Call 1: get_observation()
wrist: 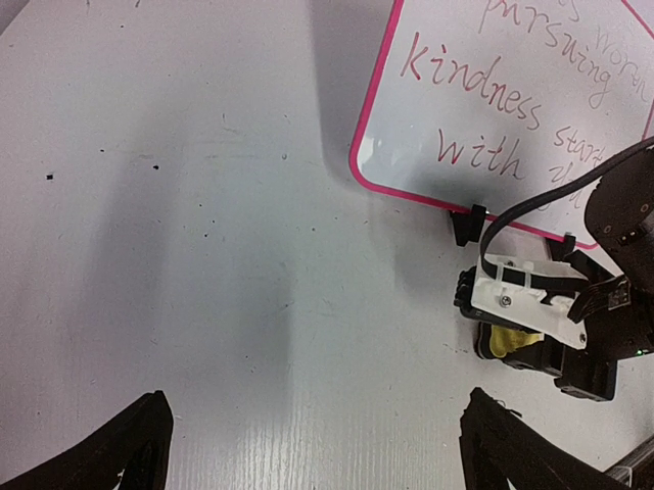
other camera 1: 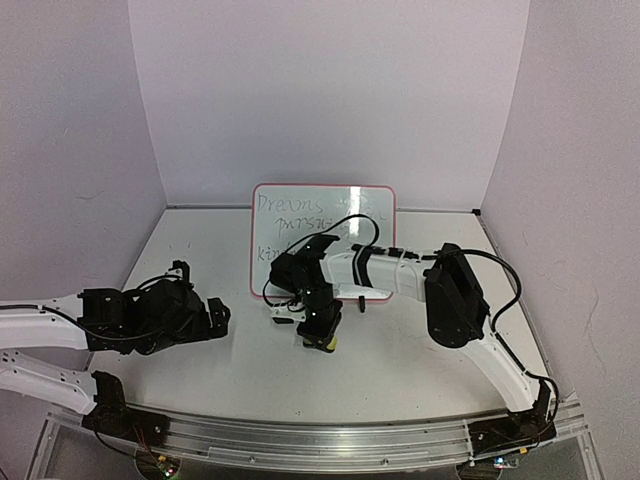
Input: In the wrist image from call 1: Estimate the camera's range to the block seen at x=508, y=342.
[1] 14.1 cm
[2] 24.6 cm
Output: 2
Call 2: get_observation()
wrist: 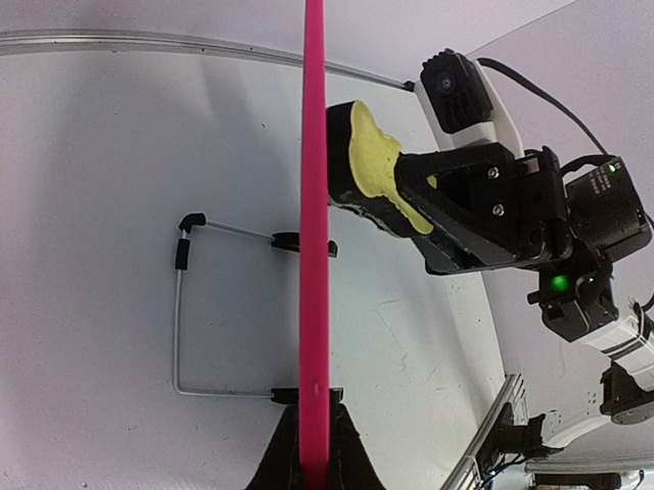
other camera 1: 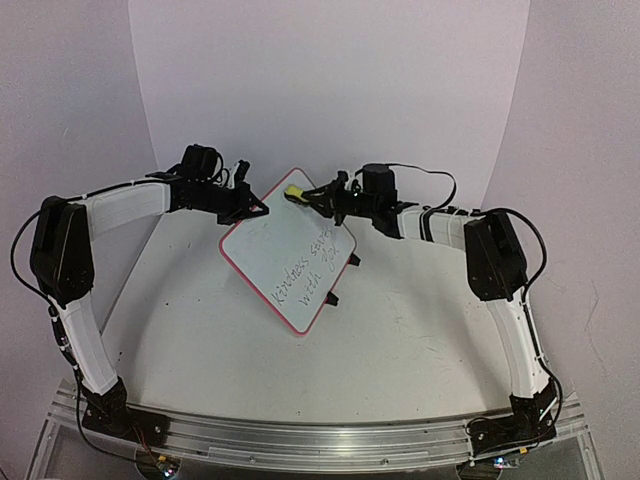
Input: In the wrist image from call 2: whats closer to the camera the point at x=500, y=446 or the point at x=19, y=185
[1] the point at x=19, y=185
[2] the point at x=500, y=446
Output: 1
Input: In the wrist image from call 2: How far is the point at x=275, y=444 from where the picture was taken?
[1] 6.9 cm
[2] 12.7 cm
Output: 1
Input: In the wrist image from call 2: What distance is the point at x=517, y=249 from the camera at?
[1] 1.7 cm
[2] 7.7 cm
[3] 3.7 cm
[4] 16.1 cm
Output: 4
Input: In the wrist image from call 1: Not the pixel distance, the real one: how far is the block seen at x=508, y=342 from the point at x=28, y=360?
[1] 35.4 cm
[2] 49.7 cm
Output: 1
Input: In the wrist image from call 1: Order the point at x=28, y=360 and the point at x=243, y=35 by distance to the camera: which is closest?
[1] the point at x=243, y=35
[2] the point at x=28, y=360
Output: 2
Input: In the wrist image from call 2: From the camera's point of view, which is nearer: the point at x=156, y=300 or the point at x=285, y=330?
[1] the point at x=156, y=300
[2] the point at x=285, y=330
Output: 1
